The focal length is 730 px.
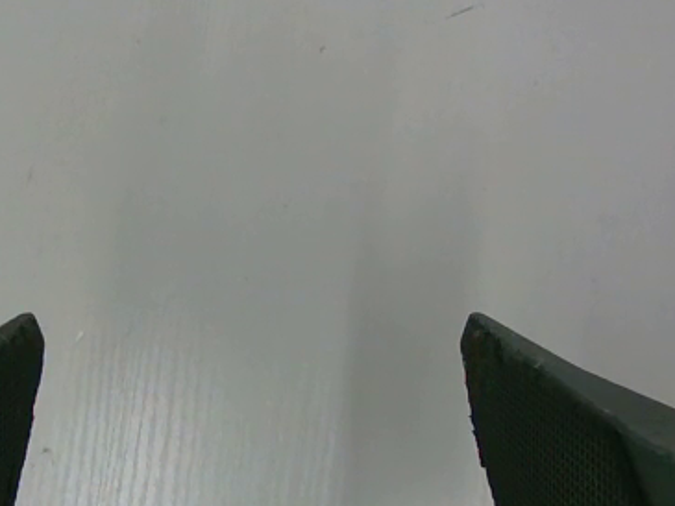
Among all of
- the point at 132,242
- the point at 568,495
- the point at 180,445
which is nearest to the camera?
the point at 568,495

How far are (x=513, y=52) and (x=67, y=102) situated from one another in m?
0.199

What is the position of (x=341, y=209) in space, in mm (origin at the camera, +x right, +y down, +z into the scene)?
(1, -18, 301)

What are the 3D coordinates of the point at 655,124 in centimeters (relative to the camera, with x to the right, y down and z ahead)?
(12.6, -5.2, 30.2)

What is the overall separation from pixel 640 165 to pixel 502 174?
0.053 m

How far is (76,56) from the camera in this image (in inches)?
12.83

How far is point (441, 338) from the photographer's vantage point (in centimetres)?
28.7

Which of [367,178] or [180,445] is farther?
[367,178]

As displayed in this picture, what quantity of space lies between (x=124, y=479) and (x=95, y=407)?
3.1 cm

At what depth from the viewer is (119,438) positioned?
0.285m

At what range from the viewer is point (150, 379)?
0.949 ft

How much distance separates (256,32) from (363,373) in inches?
6.24

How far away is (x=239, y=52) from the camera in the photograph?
32.1 centimetres

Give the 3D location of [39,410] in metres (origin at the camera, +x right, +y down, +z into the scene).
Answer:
(-0.123, 0.066, 0.289)

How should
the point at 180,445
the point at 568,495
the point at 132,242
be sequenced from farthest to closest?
the point at 132,242 > the point at 180,445 > the point at 568,495

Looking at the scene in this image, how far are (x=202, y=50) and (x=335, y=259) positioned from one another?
0.115 meters

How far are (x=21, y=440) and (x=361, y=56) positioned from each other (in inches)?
9.16

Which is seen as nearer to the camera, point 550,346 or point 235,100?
point 550,346

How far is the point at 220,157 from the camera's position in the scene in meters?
0.310

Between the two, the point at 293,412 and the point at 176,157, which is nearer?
the point at 293,412

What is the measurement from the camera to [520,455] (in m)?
0.121

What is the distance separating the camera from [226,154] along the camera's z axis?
31.0cm

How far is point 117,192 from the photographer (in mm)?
309
